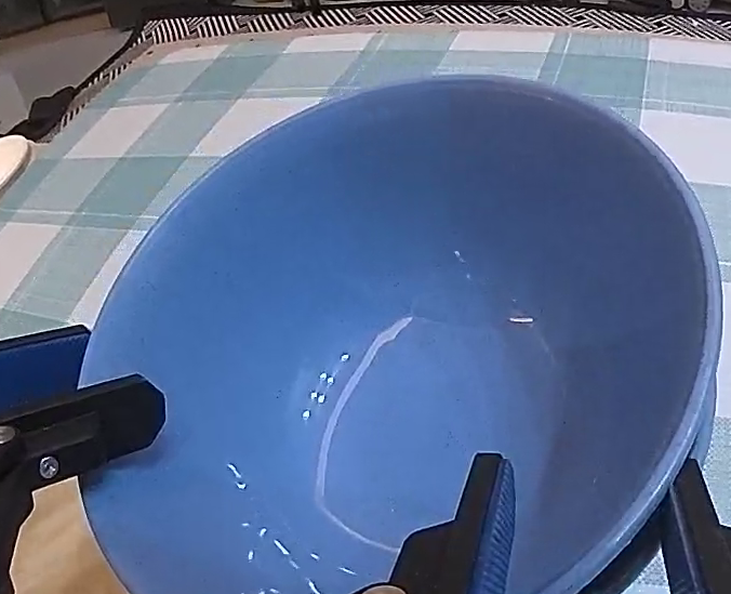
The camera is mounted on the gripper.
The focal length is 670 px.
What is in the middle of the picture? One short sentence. It is a shiny blue bowl.
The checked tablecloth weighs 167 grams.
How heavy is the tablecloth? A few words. 167 grams
Compare the depth of the big blue bowl @ (401, 325) and the point at (225, 16); which is closer to the camera? It's the big blue bowl @ (401, 325).
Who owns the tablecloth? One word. Unknown
Distance of the point at (606, 335) from the lens? Answer in metres. Roughly 0.172 m.
Quick one: the point at (481, 4) or the point at (189, 591), which is farther out from the camera? It's the point at (481, 4).
how far is it the big blue bowl @ (401, 325) to the point at (225, 16)
Answer in metres. I get 2.226 m.
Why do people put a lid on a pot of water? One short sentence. A lid keeps heat in so the water boils faster.
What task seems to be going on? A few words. Handling a bowl with grippers
